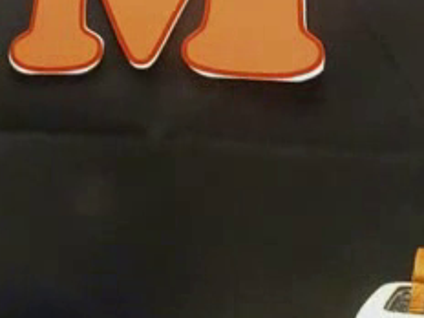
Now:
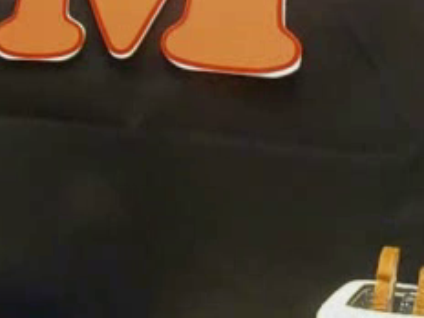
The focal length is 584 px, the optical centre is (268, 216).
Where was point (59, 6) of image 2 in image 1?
[75, 17]
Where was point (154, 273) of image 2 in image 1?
[185, 283]
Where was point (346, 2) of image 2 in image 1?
[366, 2]
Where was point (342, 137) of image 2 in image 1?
[369, 139]
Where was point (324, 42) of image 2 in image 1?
[346, 44]
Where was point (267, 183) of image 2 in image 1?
[296, 188]
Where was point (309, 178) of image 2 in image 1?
[338, 181]
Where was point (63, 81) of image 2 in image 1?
[83, 93]
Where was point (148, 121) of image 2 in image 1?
[172, 131]
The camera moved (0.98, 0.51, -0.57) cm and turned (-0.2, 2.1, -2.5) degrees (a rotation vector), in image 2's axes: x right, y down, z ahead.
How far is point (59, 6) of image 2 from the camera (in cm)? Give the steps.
Match in image 1: (75, 17)
Lens distortion: too large to triangulate
Depth ≈ 60.7 cm
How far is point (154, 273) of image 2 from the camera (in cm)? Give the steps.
Match in image 1: (185, 283)
Lens distortion: too large to triangulate
Depth ≈ 65.8 cm
